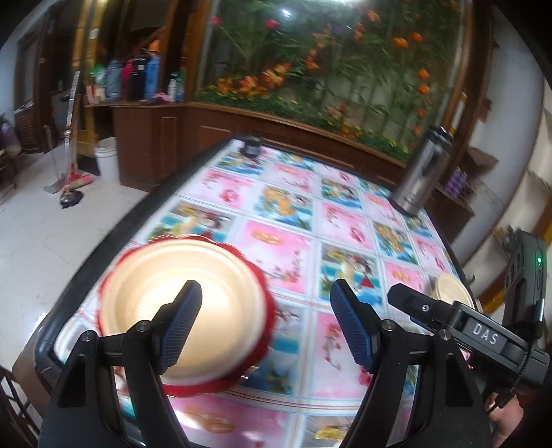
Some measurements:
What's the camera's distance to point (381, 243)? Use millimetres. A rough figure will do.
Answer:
440 mm
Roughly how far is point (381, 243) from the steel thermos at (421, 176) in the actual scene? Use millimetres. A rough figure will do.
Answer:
284 mm
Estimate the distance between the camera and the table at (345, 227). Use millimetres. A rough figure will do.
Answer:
451 mm
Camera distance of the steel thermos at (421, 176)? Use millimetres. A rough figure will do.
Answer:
503 mm
